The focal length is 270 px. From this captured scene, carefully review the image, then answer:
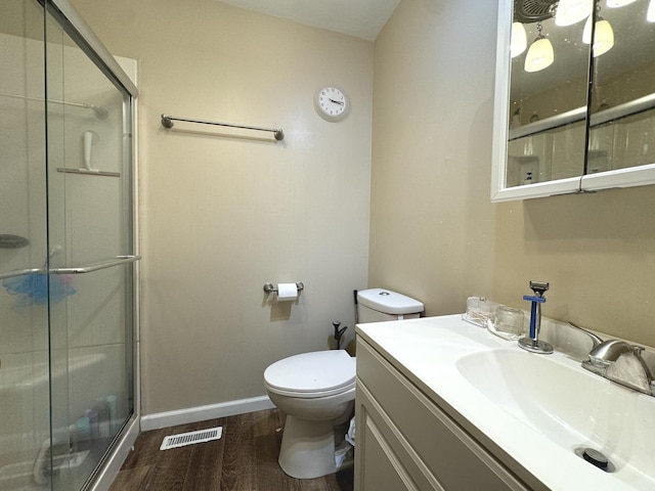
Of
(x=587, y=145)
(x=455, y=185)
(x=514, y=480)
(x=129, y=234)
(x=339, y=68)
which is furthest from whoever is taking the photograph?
(x=339, y=68)

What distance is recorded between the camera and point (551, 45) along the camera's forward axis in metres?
0.78

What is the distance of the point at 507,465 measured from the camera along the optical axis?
0.37 m

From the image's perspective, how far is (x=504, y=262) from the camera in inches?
35.9

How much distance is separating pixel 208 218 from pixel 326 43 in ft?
4.42

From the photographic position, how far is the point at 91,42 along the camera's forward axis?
1.06 metres

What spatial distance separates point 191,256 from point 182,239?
0.11 metres

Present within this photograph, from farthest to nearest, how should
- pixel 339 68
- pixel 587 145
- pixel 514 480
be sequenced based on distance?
pixel 339 68
pixel 587 145
pixel 514 480

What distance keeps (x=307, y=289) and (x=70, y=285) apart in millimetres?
1144

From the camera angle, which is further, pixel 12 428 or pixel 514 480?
pixel 12 428

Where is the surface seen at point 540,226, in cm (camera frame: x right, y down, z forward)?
(64, -6, 80)

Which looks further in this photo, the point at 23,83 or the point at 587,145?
the point at 23,83

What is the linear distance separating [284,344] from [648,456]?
5.06 ft

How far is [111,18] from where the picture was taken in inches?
54.8

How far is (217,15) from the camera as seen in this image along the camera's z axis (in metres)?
1.53

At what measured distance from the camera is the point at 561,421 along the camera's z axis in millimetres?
597

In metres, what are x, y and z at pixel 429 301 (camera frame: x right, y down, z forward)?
(0.48, 0.26, 1.25)

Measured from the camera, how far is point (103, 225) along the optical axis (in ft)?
4.21

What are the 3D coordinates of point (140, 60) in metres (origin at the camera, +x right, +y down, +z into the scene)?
(-1.01, -1.00, 1.44)

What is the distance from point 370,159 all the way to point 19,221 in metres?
1.74

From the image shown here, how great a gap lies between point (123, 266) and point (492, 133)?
1.82 meters

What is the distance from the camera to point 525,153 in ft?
2.69
